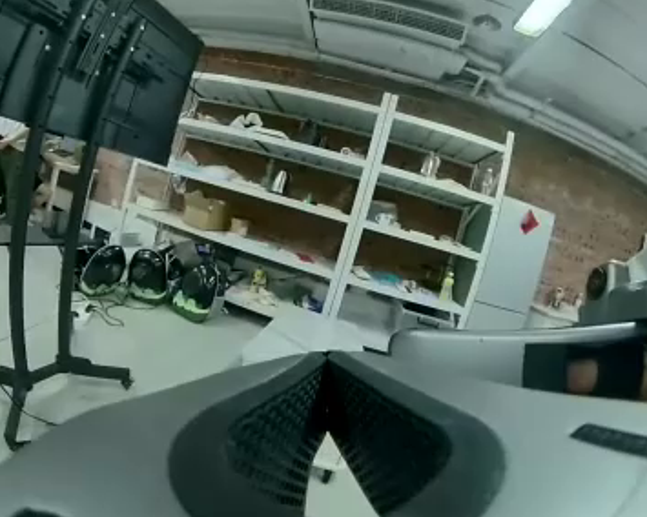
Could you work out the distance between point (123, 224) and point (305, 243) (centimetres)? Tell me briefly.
The direct distance between point (123, 224) and point (305, 243) works out to 173cm.
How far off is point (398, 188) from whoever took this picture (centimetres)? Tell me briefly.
Measured from the camera, point (398, 188) is 249cm away.
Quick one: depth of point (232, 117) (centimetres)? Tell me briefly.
The camera is separated from point (232, 117) by 257cm.
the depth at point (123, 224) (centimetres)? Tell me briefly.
Along the camera's viewing axis, point (123, 224) is 217cm out.
